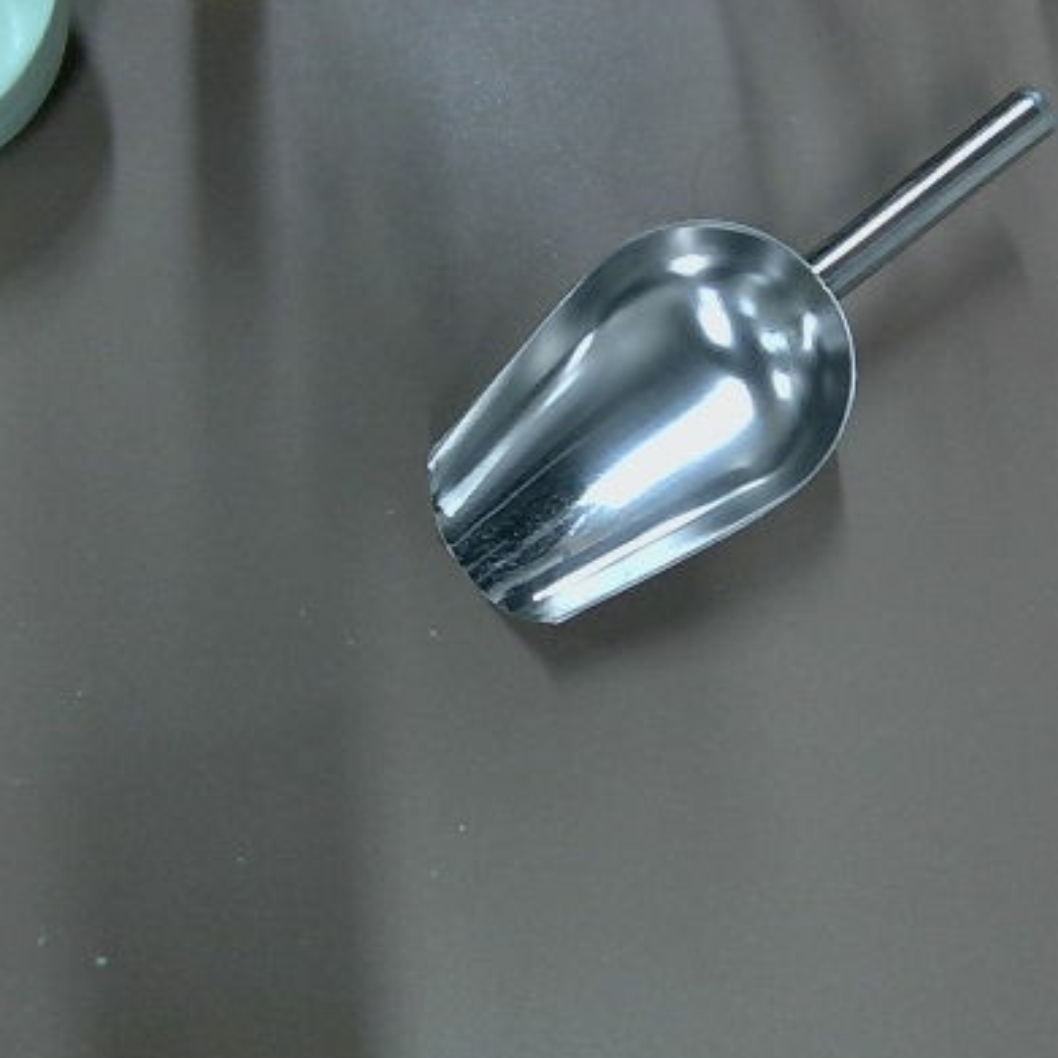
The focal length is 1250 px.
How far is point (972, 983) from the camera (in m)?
0.403
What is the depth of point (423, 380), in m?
0.433
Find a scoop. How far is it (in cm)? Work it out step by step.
Position in the image: (656, 415)
Edges: (460, 561), (1048, 109)
Span in the image = √((1048 - 460)² + (561 - 109)²) = 742 px
Real span ≈ 24.1 cm
Depth = focal length × real span / span in the image = 1250 × 24.1 / 742 = 40.6 cm
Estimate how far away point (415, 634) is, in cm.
41.6
